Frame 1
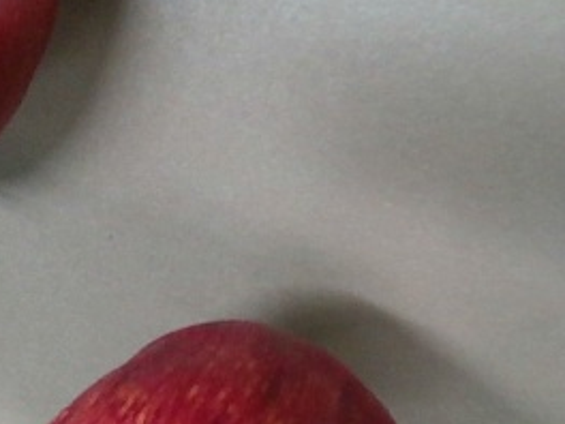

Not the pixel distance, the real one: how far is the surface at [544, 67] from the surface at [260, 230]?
The surface at [544, 67] and the surface at [260, 230] are 70 mm apart.
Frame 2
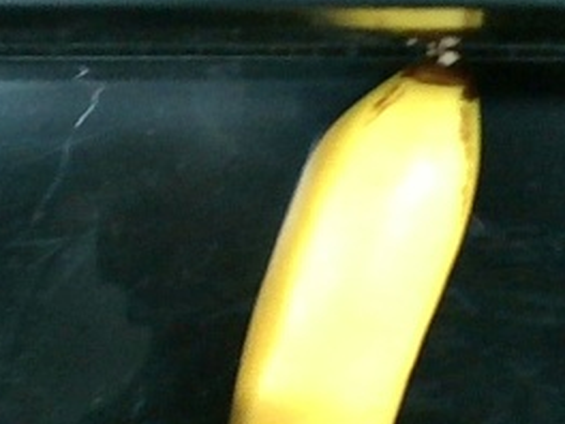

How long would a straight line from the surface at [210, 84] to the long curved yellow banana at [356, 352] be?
The long curved yellow banana at [356, 352] lies at a distance from the surface at [210, 84] of about 71 mm.
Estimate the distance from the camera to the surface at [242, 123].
The surface at [242, 123] has a depth from the camera of 194 mm.
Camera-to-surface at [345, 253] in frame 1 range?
The estimated depth of the surface at [345, 253] in frame 1 from the camera is 186 mm.
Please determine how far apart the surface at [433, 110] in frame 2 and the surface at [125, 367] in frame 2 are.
Going straight from the surface at [433, 110] in frame 2 to the surface at [125, 367] in frame 2 covers 102 mm.
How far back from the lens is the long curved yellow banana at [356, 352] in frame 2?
The long curved yellow banana at [356, 352] in frame 2 has a depth from the camera of 167 mm.
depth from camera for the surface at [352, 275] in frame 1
The distance between the lens and the surface at [352, 275] in frame 1 is 186 mm.
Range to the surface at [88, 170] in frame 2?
The surface at [88, 170] in frame 2 appears at a camera distance of 199 mm.
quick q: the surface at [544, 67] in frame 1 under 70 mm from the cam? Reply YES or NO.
NO.
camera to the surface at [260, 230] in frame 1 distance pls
The camera sees the surface at [260, 230] in frame 1 at a depth of 190 mm.
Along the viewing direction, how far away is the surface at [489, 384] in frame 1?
Looking through the camera, the surface at [489, 384] in frame 1 is about 184 mm away.
